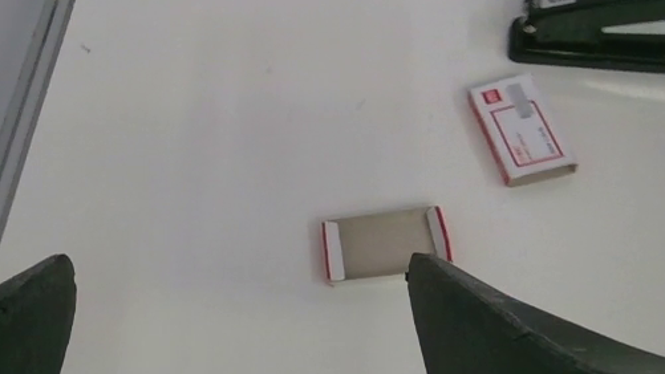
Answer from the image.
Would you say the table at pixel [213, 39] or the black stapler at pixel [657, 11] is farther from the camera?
The farther one is the table.

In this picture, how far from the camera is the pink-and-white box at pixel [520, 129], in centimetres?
It's 33.7 centimetres away.

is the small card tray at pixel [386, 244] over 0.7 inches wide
yes

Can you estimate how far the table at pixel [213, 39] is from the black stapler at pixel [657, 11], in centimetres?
It comes to 28.6 centimetres.

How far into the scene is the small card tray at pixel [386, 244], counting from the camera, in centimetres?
32.7 centimetres.

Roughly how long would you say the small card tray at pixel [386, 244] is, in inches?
Roughly 2.7 inches.

